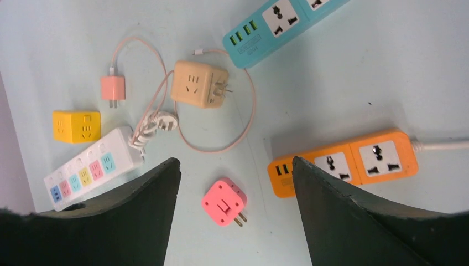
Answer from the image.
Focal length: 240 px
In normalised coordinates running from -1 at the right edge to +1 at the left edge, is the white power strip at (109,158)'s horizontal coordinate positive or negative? positive
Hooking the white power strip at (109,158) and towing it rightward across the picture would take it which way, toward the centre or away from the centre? toward the centre
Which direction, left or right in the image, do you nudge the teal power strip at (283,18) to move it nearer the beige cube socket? left
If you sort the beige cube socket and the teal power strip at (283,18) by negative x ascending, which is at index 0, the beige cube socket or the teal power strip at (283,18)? the teal power strip
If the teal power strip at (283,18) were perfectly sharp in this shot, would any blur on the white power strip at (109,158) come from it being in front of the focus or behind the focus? behind the focus
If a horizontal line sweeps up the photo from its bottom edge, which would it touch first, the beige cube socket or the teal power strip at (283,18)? the beige cube socket
